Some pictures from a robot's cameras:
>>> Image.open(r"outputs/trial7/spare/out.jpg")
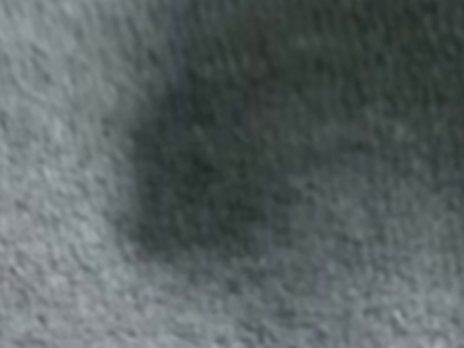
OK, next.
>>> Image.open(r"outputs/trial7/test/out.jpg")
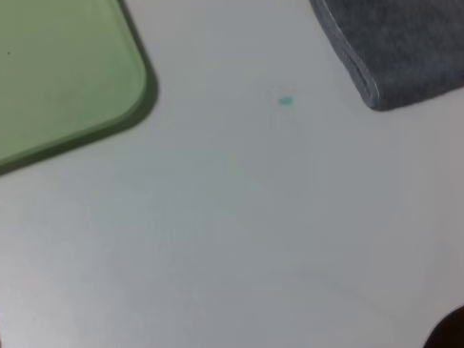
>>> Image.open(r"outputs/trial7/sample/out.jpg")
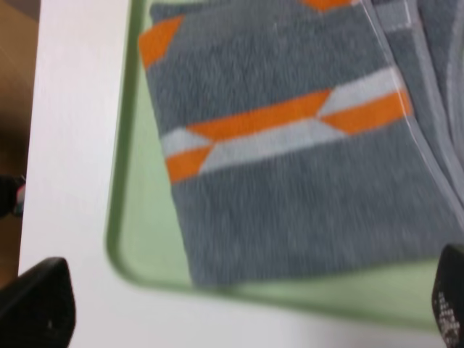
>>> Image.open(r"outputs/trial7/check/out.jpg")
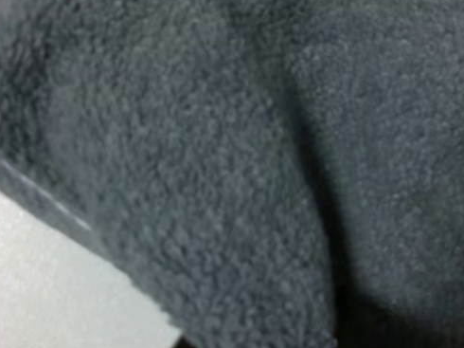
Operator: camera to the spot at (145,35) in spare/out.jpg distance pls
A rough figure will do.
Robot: It's about 108 mm away.
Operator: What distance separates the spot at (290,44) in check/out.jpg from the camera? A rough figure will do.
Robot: It's roughly 98 mm from the lens.
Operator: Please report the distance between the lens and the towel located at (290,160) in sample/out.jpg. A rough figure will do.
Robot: That's 265 mm.
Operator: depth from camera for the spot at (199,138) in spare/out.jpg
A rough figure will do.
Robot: The spot at (199,138) in spare/out.jpg sits about 108 mm away.
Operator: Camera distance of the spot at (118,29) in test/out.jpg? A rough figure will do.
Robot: I'd estimate 389 mm.
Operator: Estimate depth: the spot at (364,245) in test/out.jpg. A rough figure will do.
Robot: Roughly 314 mm from the viewpoint.
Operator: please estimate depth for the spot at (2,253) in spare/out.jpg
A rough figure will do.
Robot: Roughly 122 mm from the viewpoint.
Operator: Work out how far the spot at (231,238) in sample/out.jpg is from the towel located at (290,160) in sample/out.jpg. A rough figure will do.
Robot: 58 mm or so.
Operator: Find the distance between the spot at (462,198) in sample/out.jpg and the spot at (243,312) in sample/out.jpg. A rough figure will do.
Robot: Somewhere around 140 mm.
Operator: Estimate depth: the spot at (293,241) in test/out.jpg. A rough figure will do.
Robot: 318 mm or so.
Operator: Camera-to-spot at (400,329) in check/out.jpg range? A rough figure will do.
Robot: 95 mm from the camera.
